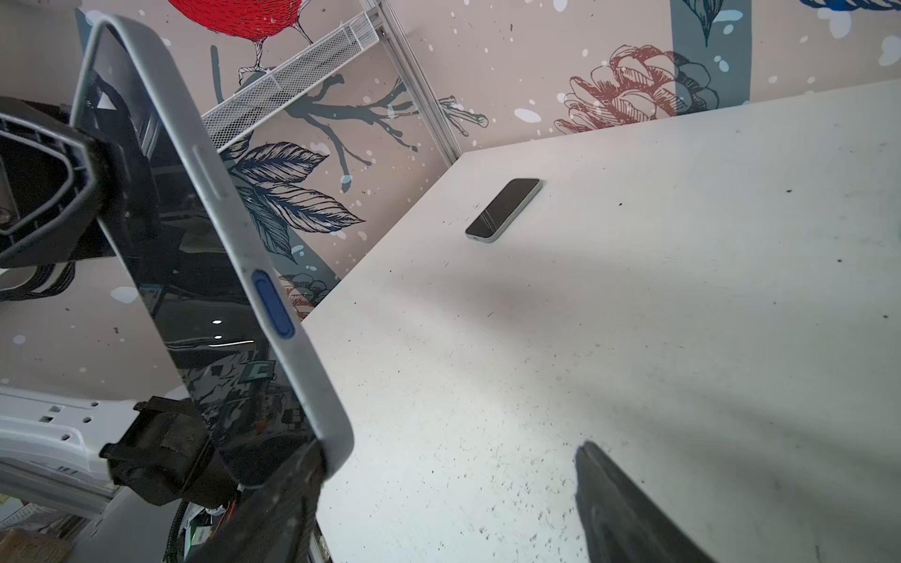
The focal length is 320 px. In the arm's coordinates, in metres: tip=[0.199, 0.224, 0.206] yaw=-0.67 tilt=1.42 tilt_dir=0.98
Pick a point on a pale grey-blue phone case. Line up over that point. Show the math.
Pale grey-blue phone case: pixel (273, 302)
Going straight down, the gripper lands: below the picture
Offset right in the picture ≈ -0.028 m
Offset up in the picture ≈ 0.026 m
Picture right, in the arm's axes = (cos(yaw), sin(yaw)) = (cos(-0.67), sin(-0.67)) = (0.784, -0.621)
Picture up, in the arm's axes = (-sin(yaw), cos(yaw)) = (0.621, 0.784)
Move = offset right * picture right + offset up * picture up = -0.028 * (0.784, -0.621) + 0.026 * (0.621, 0.784) = (-0.006, 0.038) m
New position = tip + move = (0.199, 0.224) + (-0.006, 0.038) = (0.193, 0.262) m
Length of the move = sqrt((-0.006)^2 + 0.038^2) = 0.038 m
Lined up before moving (within 0.02 m)? 0.038 >= 0.02, so no
